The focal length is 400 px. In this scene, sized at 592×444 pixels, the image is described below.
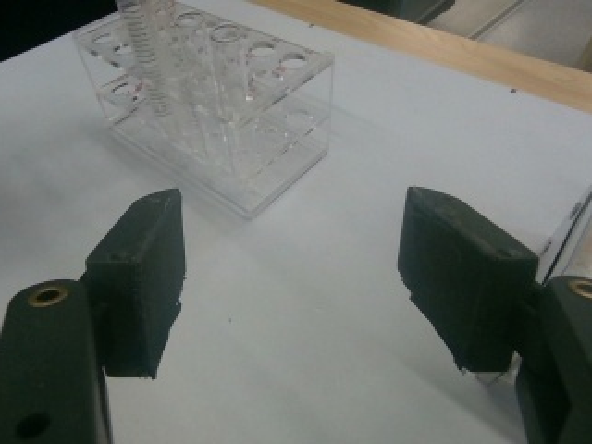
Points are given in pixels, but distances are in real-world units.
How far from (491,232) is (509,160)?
0.736 feet

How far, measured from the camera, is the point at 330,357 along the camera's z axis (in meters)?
0.191

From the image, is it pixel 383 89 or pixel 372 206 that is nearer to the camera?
pixel 372 206

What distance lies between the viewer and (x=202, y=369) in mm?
186

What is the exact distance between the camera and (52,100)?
33.1 centimetres

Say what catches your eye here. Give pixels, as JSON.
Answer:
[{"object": "clear rack", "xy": [243, 102]}]

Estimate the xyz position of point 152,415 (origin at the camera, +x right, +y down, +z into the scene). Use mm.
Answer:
(-63, 85, 173)

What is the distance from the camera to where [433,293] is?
0.092 meters

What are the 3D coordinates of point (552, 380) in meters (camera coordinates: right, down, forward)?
(0.042, 0.026, 0.069)

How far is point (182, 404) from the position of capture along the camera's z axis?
0.176 m

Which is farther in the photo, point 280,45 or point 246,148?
point 280,45

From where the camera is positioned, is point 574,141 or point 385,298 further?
point 574,141

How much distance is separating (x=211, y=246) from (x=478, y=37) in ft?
6.446

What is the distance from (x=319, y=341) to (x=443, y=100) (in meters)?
0.223

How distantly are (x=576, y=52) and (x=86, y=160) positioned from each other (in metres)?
2.042

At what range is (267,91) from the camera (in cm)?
20.9

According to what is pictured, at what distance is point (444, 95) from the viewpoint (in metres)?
0.327

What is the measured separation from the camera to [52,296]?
67 millimetres
